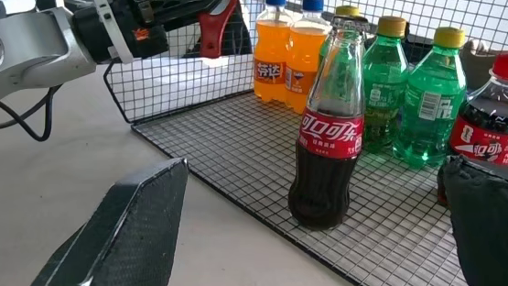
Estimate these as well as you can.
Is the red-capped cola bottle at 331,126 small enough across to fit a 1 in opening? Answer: No
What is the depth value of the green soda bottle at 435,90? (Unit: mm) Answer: Roughly 370 mm
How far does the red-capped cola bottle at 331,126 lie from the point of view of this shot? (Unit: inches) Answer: Roughly 10.7 in
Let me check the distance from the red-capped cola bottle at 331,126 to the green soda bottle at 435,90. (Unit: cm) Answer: Roughly 16.1 cm
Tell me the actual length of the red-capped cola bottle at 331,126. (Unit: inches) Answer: Roughly 6.6 in
